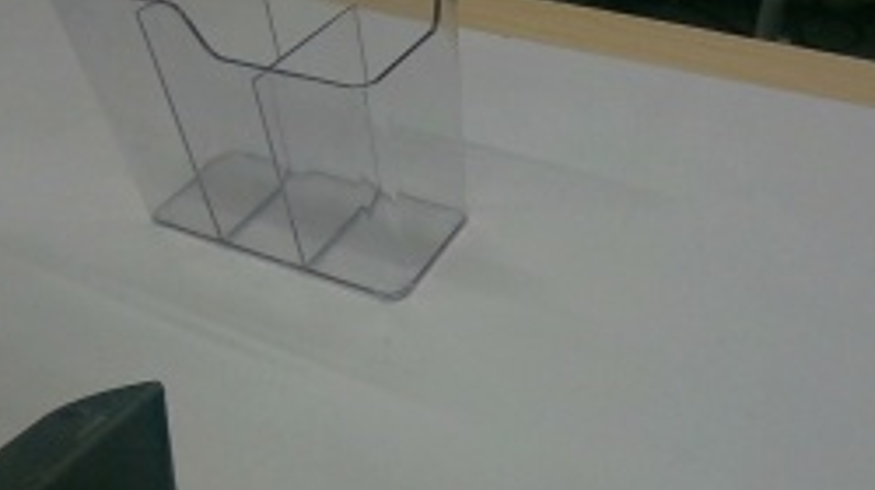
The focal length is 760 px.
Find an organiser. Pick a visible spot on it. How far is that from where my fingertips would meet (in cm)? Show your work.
Where the fingertips would meet: pixel (531, 403), depth: about 11.2 cm
Organiser: pixel (239, 124), depth: about 25.1 cm
Ahead = object depth - fingertip depth = 25.1 - 11.2 = 13.9 cm
Right of the fingertips: about -8.5 cm
Down from the fingertips: about -8.4 cm
Distance = sqrt(ahead^2 + right^2 + down^2) = sqrt(13.9^2 + (-8.5)^2 + (-8.4)^2) = 18.3 cm
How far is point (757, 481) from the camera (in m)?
0.22
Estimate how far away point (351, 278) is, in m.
0.29
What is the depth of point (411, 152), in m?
0.25
